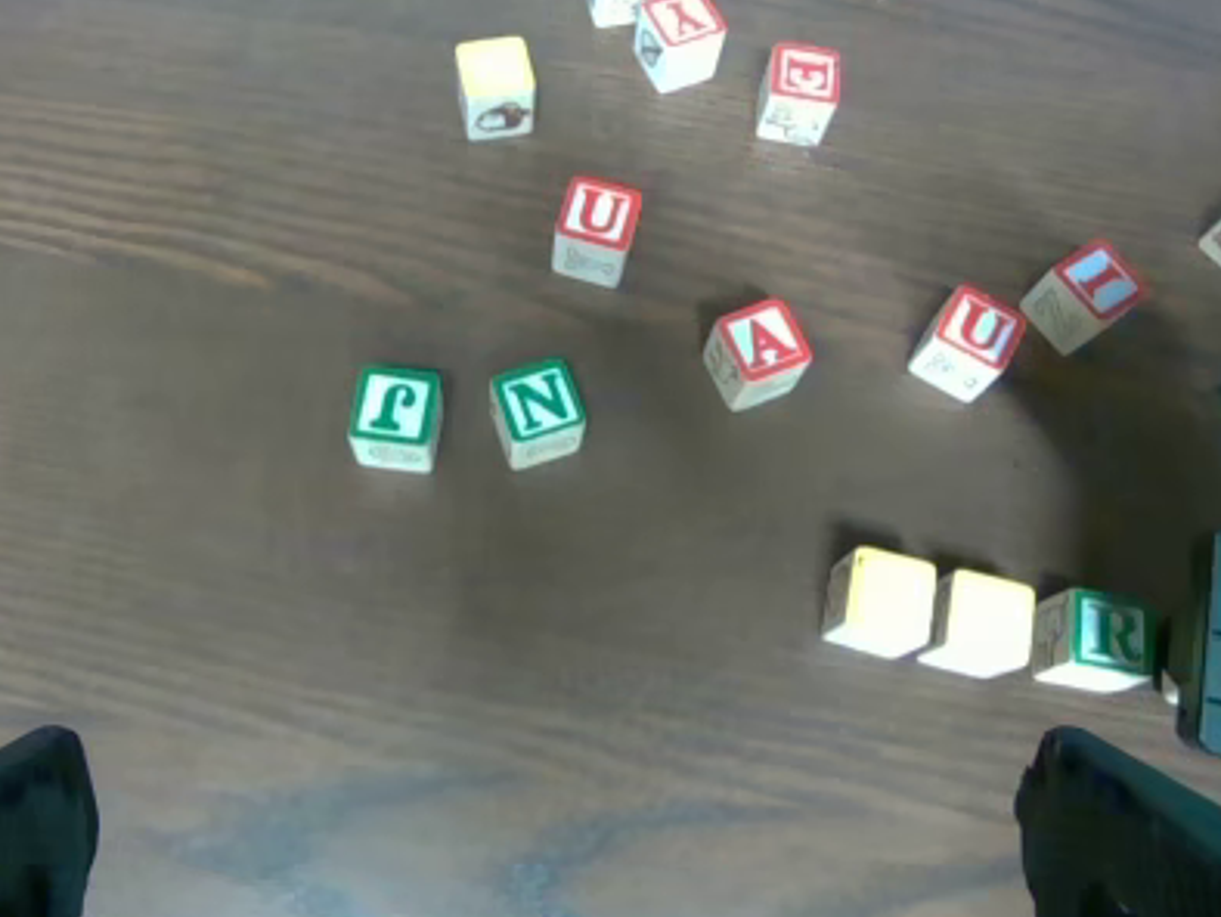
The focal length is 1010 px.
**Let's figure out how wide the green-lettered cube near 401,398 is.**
1.2 inches.

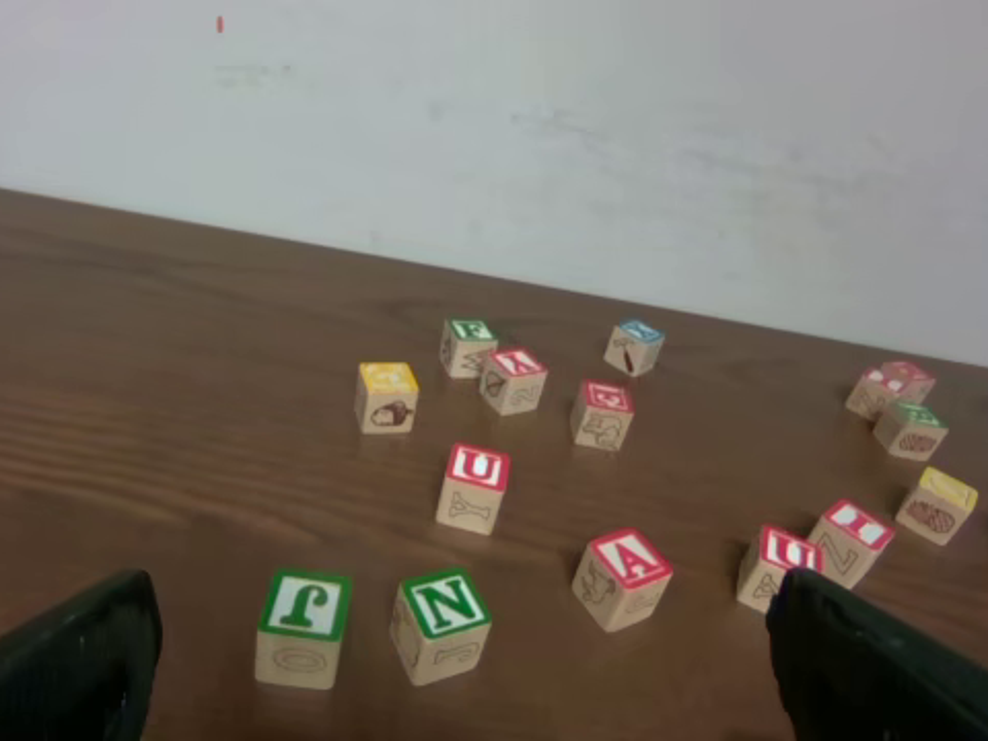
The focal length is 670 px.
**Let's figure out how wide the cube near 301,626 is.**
1.2 inches.

